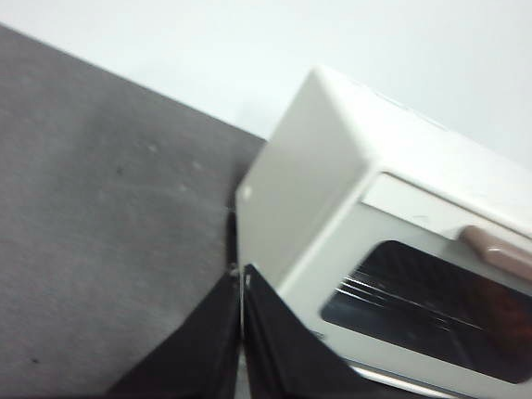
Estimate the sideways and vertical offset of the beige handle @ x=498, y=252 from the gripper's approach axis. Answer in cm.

right by 15.1, then down by 5.9

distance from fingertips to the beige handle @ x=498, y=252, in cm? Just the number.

19.8

